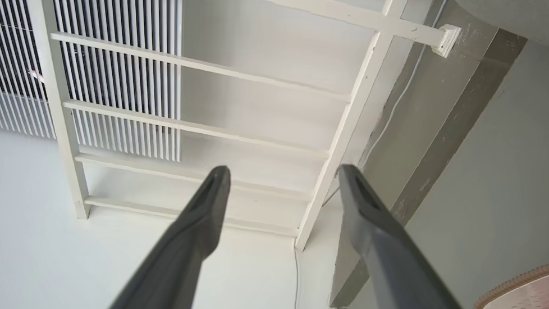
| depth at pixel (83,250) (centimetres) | 100.9 |
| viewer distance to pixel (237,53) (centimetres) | 93.7 |
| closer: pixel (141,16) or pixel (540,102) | pixel (540,102) |
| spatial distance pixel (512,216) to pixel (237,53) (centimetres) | 85.4 |
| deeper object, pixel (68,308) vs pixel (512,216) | pixel (68,308) |
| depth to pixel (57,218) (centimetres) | 102.0 |
